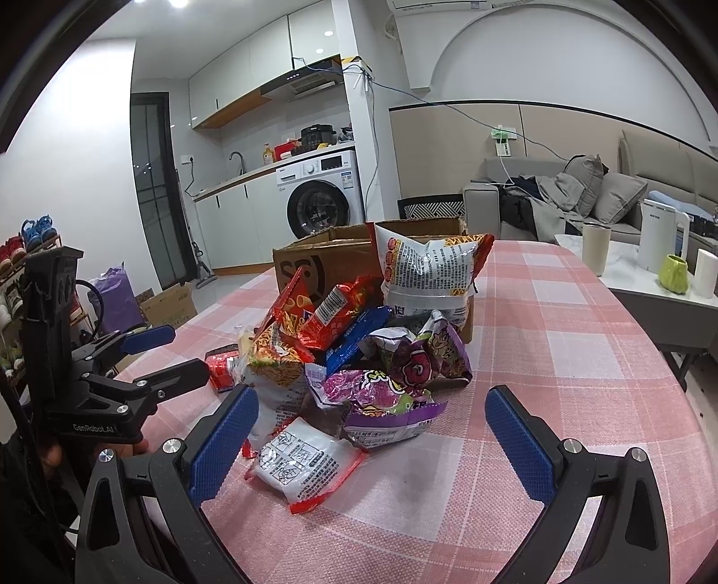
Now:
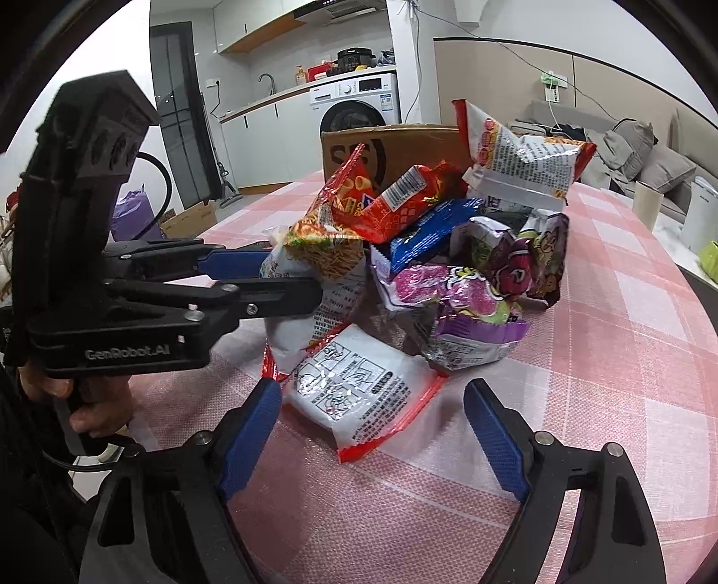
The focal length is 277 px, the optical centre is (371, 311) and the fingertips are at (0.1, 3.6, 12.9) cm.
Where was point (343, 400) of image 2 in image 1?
[291, 472]
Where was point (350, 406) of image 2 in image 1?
[295, 475]
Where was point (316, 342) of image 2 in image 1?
[276, 429]
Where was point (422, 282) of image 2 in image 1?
[344, 385]
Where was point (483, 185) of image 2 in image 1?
[390, 297]
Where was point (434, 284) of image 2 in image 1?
[351, 387]
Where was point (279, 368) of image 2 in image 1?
[253, 448]
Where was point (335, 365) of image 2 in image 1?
[285, 448]
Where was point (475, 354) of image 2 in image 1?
[382, 436]
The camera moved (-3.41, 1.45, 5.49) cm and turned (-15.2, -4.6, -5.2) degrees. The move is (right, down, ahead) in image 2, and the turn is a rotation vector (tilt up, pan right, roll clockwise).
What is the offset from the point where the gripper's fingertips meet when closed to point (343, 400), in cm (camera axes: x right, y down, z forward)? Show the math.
In image 1: (291, 472)
Lens distortion: too large to triangulate
Estimated depth ≈ 12.9 cm
Right of the camera ≈ -1.3 cm
Down from the camera ≈ 4.3 cm
From the fingertips = (right, down, depth) - fingertips = (-1.3, 4.3, 12.9) - (0.1, 3.6, 12.9) = (-1.4, 0.7, 0.0) cm
If I closed now, would that point be between the fingertips? yes
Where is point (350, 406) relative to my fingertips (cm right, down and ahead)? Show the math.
In image 1: (295, 475)
Lens distortion: too large to triangulate
Estimated depth ≈ 12.6 cm
Right of the camera ≈ -1.0 cm
Down from the camera ≈ 4.5 cm
From the fingertips = (right, down, depth) - fingertips = (-1.0, 4.5, 12.6) - (0.1, 3.6, 12.9) = (-1.1, 0.9, -0.3) cm
If I closed now, would that point be between the fingertips? yes
